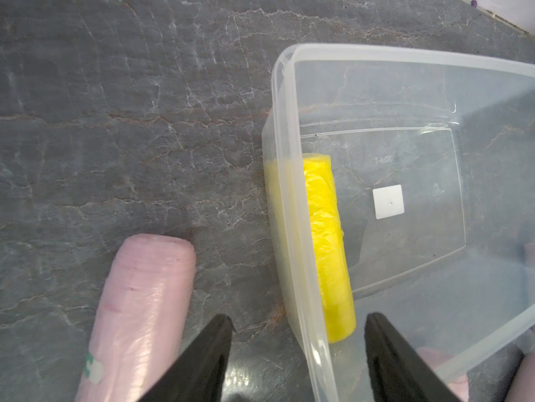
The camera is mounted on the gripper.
Which way, left or right, should the small white label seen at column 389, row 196 be dragged across the image to reach the pink roll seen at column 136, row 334?
a. left
b. right
=> a.
Thinking about the pink roll, would the small white label need to go farther away from the camera or closer to the camera to end up in the same spot?
a. farther
b. closer
=> b.
Is the small white label located up or down from the pink roll, as seen in the picture?
a. up
b. down
=> a.
